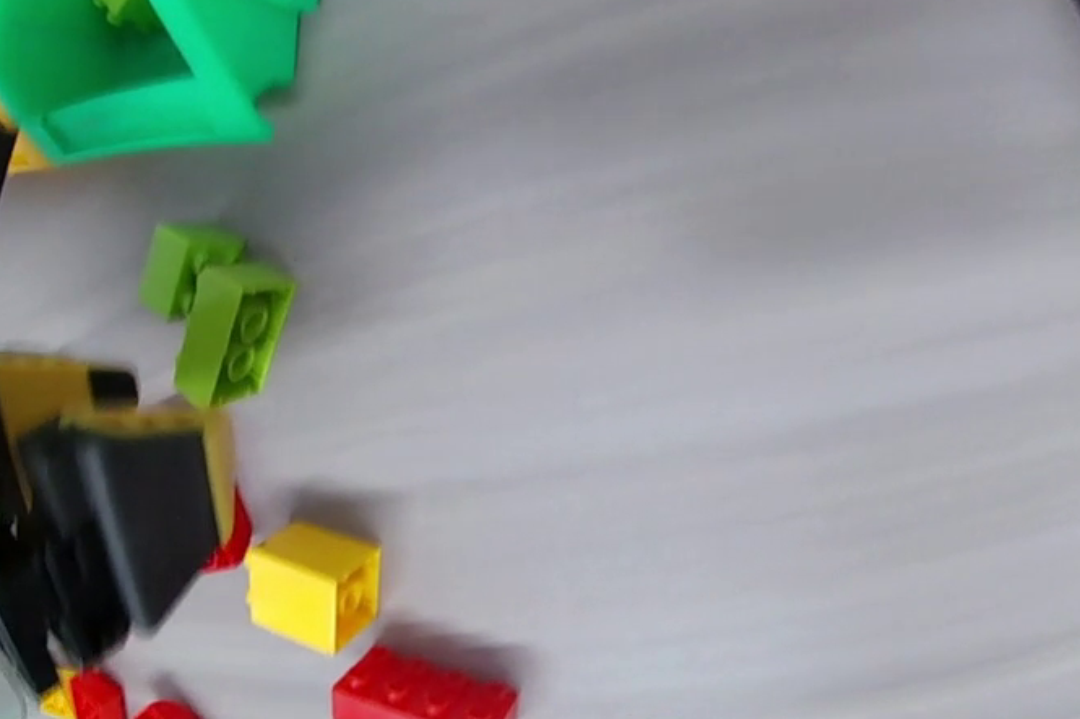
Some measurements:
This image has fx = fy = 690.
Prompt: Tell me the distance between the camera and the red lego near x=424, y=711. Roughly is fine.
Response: 9 in

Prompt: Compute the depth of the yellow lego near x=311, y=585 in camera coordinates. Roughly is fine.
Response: 9 in

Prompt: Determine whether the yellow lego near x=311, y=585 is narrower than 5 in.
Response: yes

